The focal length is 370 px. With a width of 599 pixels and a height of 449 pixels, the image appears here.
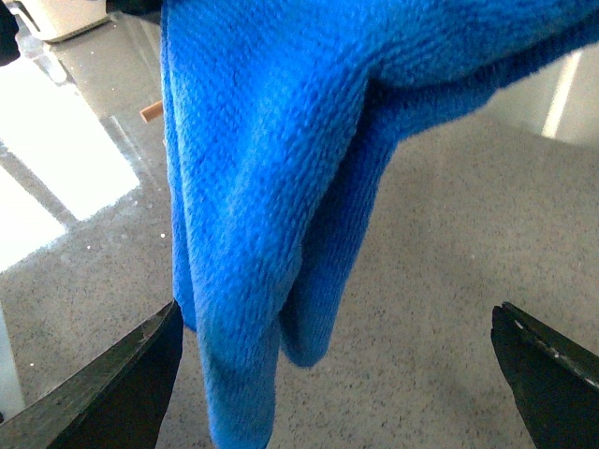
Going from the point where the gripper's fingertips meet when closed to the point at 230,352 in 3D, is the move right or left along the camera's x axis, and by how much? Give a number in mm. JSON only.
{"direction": "left", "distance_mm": 24}

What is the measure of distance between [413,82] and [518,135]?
0.540 m

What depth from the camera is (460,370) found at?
1.049 ft

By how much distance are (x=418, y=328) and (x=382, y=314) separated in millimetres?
37

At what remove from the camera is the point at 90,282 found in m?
0.493

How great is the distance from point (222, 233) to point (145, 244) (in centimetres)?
48.3

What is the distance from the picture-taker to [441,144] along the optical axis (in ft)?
1.757

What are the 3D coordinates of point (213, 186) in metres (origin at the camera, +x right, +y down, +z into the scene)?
(-0.019, -0.010, 0.085)

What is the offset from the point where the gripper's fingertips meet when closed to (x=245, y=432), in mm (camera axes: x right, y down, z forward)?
(-23, 34, 3)

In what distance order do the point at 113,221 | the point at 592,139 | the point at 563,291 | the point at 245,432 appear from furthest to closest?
the point at 113,221, the point at 592,139, the point at 563,291, the point at 245,432

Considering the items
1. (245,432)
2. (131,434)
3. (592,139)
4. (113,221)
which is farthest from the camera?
(113,221)

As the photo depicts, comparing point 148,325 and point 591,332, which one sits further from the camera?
point 591,332

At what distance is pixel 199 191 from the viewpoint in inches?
3.42

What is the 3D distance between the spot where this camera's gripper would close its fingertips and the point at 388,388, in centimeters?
26.0

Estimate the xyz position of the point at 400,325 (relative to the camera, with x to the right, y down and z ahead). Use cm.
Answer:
(9.7, 9.4, 36.0)

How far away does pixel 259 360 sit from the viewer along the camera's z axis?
0.298 feet

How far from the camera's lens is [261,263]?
0.078 meters

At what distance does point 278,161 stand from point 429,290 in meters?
0.344

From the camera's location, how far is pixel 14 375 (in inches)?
16.37

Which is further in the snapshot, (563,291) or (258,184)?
(563,291)

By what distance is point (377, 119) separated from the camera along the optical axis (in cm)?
7.2

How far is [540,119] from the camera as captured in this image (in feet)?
1.687

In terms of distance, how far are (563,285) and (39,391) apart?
546 mm

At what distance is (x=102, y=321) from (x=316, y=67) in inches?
18.35

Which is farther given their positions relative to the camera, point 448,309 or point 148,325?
point 448,309

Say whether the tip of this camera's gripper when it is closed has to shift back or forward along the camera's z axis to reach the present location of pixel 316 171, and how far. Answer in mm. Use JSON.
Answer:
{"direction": "back", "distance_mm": 28}

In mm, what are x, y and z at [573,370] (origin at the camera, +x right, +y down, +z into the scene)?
(55, 28, 74)
